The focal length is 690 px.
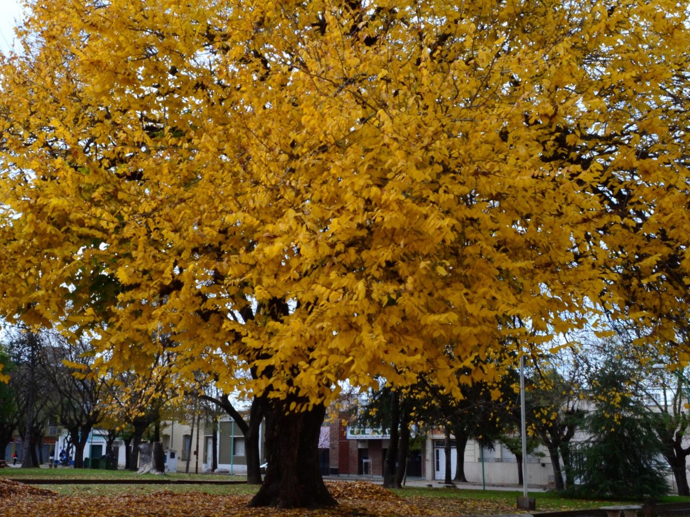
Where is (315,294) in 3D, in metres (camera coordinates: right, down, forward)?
(-0.24, 0.29, 5.65)

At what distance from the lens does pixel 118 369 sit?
8017mm

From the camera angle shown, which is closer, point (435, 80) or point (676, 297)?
point (435, 80)

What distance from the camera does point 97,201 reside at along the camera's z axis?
7857 millimetres

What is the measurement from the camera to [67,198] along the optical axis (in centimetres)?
716

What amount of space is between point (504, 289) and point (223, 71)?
4289 millimetres

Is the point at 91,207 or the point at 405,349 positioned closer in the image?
the point at 405,349

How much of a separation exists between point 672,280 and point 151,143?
21.9 feet

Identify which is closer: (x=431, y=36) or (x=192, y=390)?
(x=431, y=36)

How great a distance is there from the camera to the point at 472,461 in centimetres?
4703

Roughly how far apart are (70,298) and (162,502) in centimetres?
727

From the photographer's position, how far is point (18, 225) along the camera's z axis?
752 cm

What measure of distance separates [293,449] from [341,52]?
736 cm

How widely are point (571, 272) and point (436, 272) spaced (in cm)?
137

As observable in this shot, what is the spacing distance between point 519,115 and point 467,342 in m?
2.18

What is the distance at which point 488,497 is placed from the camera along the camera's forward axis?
21.3 metres

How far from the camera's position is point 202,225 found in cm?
714

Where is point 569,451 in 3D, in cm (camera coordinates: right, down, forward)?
(834, 718, 2548)

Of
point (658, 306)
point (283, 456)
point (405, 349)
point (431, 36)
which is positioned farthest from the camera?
point (283, 456)

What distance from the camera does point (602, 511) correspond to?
609 inches

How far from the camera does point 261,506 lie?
11921 mm

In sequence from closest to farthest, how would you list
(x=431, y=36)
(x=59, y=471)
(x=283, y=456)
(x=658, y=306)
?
(x=431, y=36)
(x=658, y=306)
(x=283, y=456)
(x=59, y=471)

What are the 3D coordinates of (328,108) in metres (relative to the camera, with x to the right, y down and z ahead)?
(-0.15, -1.34, 6.19)
